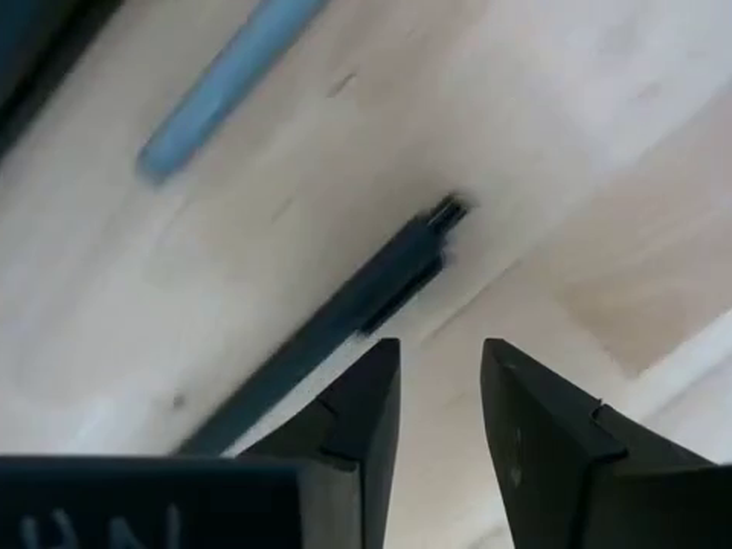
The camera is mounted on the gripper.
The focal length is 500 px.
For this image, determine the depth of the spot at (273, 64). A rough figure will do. 10 centimeters
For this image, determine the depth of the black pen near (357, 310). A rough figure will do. 12 centimeters
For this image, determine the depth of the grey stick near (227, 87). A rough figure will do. 10 centimeters
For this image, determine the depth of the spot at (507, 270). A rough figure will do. 12 centimeters
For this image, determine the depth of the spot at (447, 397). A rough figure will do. 13 centimeters
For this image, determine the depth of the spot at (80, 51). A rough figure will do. 11 centimeters
